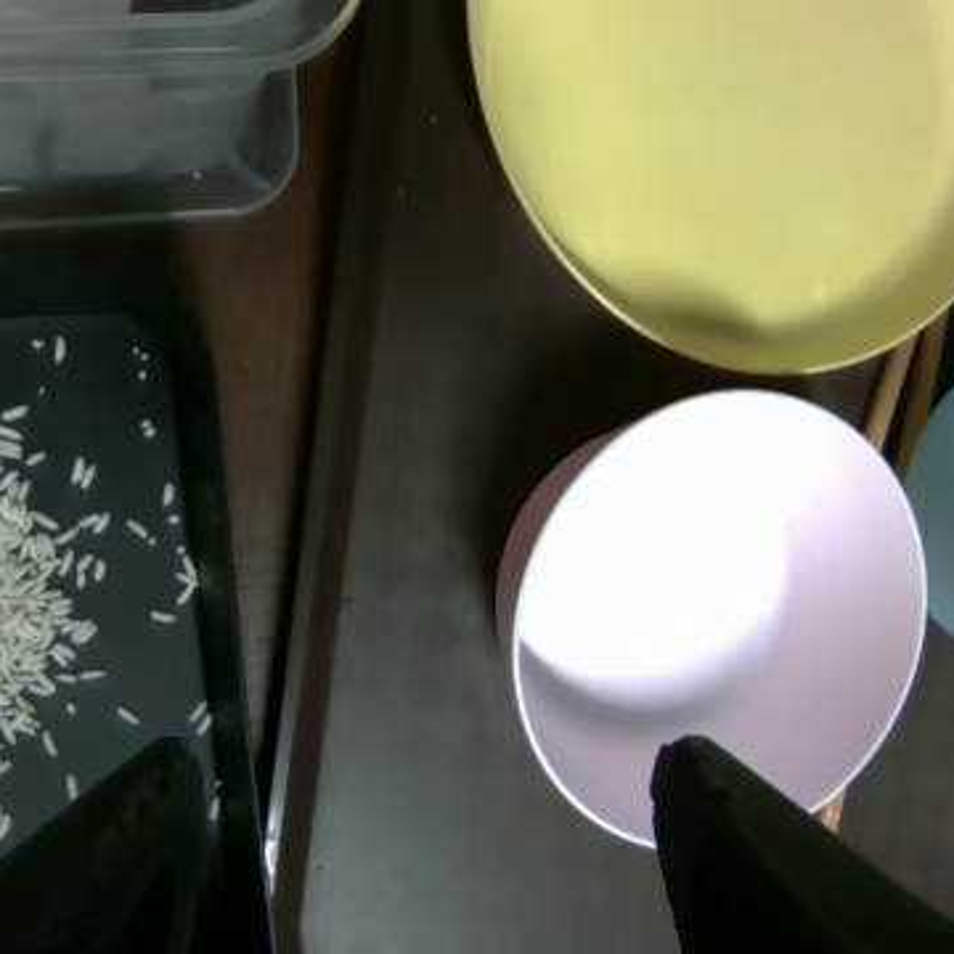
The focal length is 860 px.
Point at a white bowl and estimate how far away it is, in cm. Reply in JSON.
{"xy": [711, 586], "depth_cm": 27.1}
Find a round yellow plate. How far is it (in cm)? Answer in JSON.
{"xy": [769, 149], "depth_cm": 25.8}
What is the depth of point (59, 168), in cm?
20.3
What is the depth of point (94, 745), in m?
0.228
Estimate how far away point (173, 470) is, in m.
0.226
